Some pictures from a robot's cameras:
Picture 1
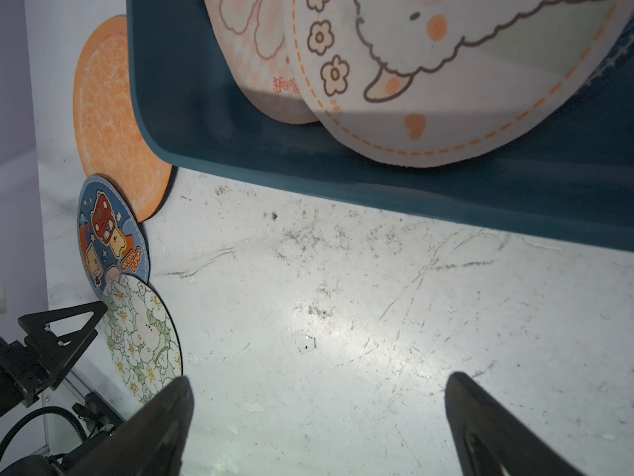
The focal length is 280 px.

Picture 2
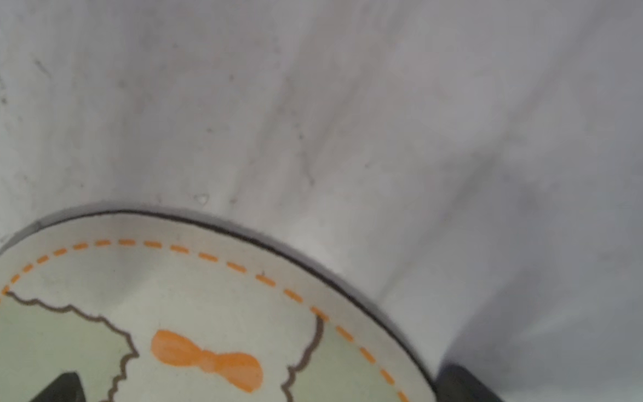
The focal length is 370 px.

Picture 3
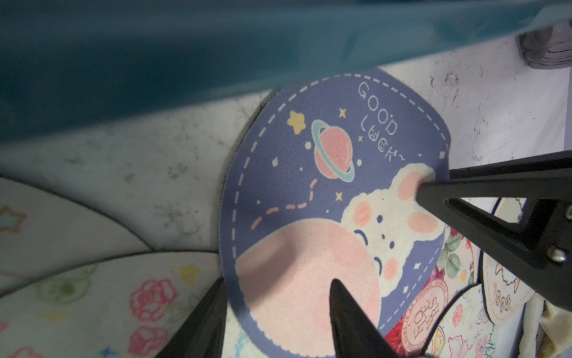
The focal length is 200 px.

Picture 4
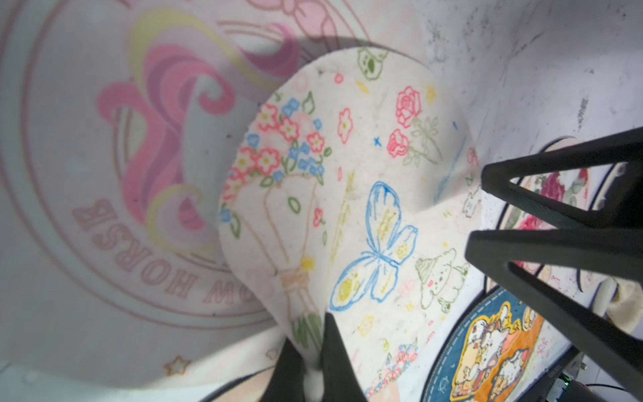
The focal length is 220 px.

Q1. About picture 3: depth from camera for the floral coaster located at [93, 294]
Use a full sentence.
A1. The floral coaster located at [93, 294] sits 77 millimetres from the camera.

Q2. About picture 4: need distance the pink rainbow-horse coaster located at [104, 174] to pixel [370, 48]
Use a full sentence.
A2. Measured in 3D, the distance from the pink rainbow-horse coaster located at [104, 174] to pixel [370, 48] is 103 millimetres.

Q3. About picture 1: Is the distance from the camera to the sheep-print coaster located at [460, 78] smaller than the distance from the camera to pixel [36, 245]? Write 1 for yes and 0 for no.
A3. 1

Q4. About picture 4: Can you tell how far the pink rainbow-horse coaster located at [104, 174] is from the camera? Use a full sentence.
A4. The distance between the lens and the pink rainbow-horse coaster located at [104, 174] is 66 millimetres.

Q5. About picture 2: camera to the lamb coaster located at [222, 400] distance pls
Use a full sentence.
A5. The lamb coaster located at [222, 400] is at a depth of 113 millimetres.

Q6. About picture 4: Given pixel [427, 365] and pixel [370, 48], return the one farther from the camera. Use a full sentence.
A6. Seen from the camera, of pixel [427, 365] and pixel [370, 48] the further one is pixel [427, 365].

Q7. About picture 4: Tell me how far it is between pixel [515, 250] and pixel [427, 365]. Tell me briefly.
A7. Going straight from pixel [515, 250] to pixel [427, 365] covers 125 millimetres.

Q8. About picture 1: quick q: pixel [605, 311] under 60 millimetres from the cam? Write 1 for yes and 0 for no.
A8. 0

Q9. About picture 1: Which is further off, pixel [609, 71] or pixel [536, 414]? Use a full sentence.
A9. Ranking pixel [609, 71] and pixel [536, 414] by depth, the farther comes out as pixel [536, 414].

